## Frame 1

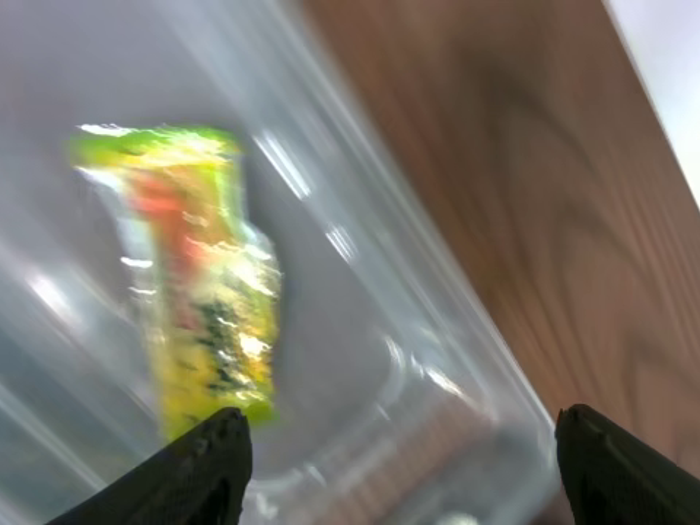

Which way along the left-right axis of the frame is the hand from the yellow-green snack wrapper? right
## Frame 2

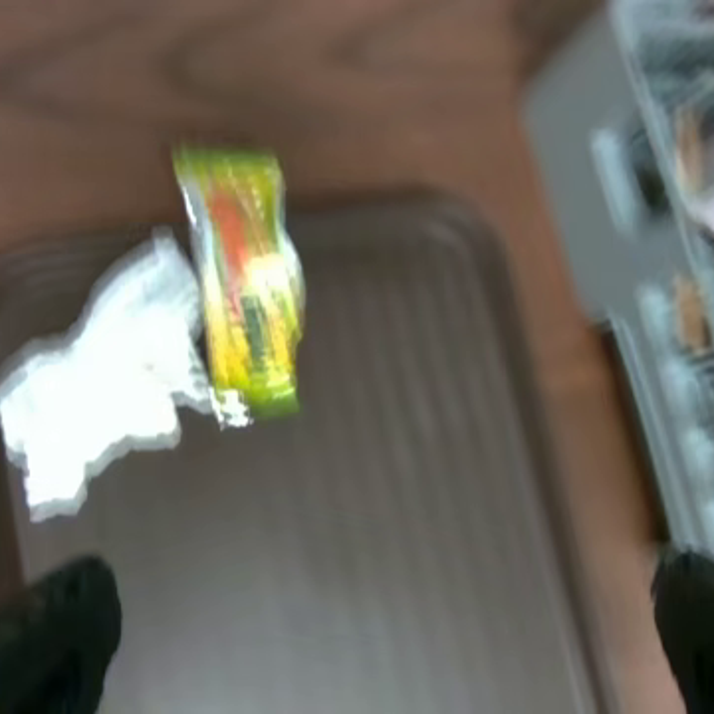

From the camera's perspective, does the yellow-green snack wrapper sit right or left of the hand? left
